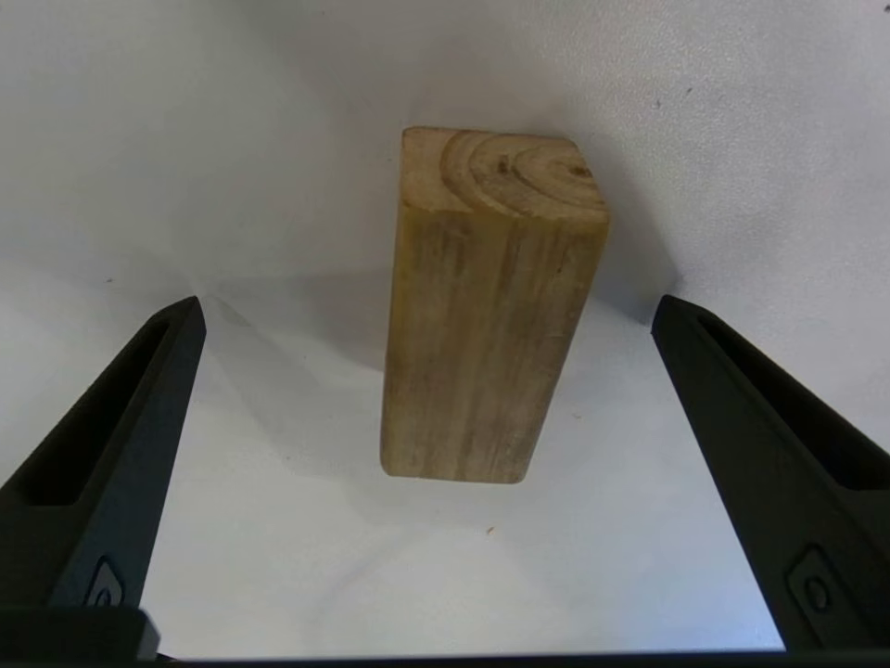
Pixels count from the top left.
The light-brown wooden block @ (486, 307) is approximately 3 centimetres in width.
Measured along its longest side, the light-brown wooden block @ (486, 307) is about 6 centimetres.
The light-brown wooden block @ (486, 307) lies at roughly 9 centimetres from the camera.
